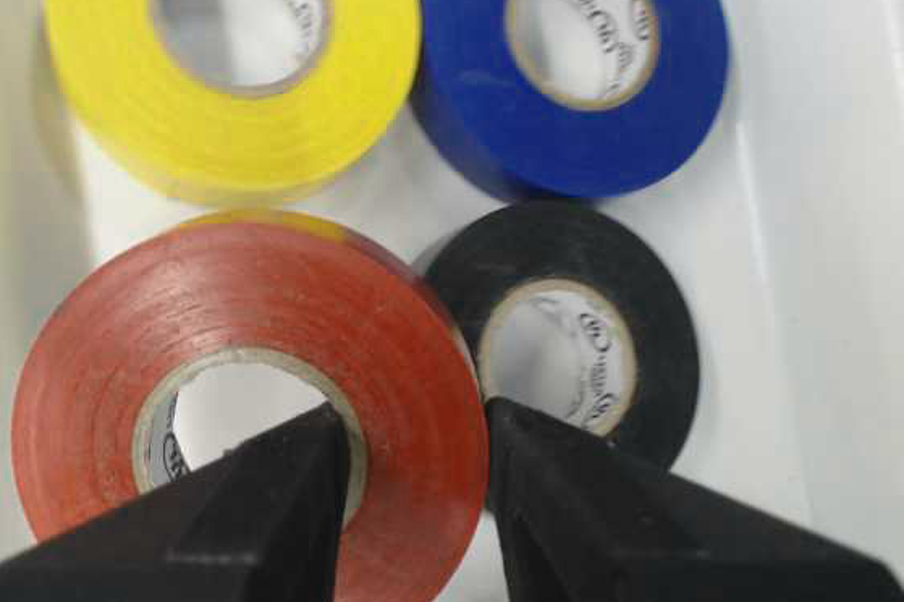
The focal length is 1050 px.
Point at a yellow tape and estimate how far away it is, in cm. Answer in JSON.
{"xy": [201, 143], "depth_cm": 20.5}
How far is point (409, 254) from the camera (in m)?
0.240
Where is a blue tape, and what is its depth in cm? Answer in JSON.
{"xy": [521, 144], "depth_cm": 22.4}
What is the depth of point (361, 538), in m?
0.149
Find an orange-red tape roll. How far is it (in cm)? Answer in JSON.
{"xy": [280, 282], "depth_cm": 13.6}
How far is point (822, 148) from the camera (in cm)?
24.9
